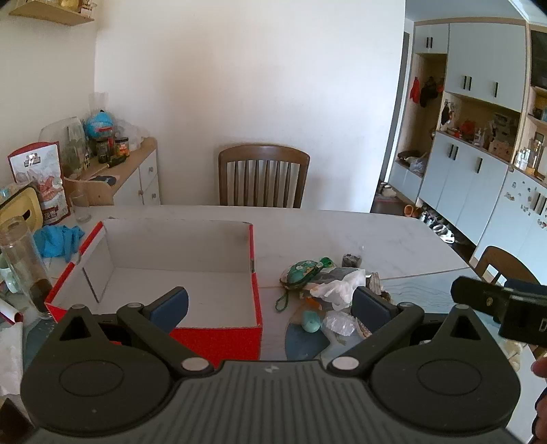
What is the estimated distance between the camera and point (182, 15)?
82.1 cm

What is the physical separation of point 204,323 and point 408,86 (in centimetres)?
322.5

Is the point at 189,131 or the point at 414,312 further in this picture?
the point at 189,131

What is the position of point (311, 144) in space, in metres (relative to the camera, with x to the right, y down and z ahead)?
(0.216, -0.431, 1.281)

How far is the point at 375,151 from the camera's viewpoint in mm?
1355

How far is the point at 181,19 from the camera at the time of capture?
2.729 feet

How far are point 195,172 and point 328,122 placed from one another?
732mm

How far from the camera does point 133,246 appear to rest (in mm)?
413

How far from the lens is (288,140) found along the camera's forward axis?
4.108 feet

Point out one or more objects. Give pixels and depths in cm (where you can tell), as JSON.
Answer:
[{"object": "empty red cardboard box", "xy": [222, 267], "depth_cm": 45.4}, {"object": "tall glass", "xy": [24, 266]}, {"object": "wooden chair", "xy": [263, 177], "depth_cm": 127.4}, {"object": "white plastic bag", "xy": [338, 285], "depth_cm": 33.0}, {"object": "green pouch", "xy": [301, 273], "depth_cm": 41.1}, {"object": "crinkled clear wrapper", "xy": [338, 322]}]

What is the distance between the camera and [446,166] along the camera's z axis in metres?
2.031

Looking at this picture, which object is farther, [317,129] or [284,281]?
[317,129]

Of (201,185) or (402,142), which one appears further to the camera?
(402,142)

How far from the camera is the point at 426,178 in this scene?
2328 millimetres

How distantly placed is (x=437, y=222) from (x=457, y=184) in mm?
467

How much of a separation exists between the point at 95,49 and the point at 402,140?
10.490 ft

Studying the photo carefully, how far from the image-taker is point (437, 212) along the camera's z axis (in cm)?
225.6

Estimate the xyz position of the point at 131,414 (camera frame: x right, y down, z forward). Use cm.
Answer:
(-2.9, 4.0, 3.7)
